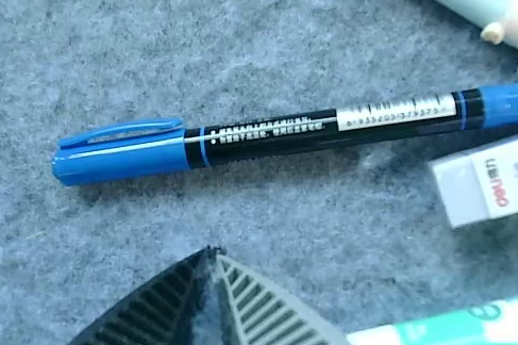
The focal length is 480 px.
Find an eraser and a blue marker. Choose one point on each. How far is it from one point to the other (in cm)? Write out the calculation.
Eraser: at (501, 186), depth ≈ 11.2 cm
Blue marker: at (310, 130), depth ≈ 12.6 cm
Offset in the image plane ≈ 4.4 cm
Depth offset = 12.6 - 11.2 = 1.4 cm
Distance = sqrt(offset in the image plane^2 + depth offset^2) = sqrt(4.4^2 + 1.4^2) = 4.6 cm
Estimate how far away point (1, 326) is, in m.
0.142
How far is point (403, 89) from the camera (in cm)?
13.1
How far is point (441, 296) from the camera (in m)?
0.125
